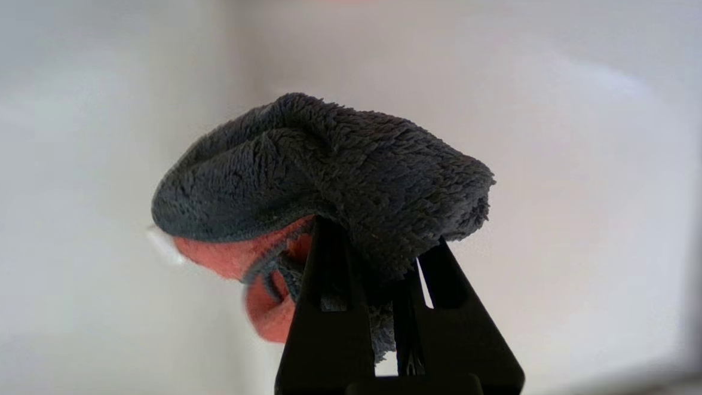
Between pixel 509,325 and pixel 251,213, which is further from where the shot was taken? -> Pixel 509,325
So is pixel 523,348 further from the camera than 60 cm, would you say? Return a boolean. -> False
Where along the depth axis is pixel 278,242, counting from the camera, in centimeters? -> Around 15.5 cm
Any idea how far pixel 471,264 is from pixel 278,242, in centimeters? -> Around 20.0 cm
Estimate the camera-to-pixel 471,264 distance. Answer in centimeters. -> Around 30.7 cm
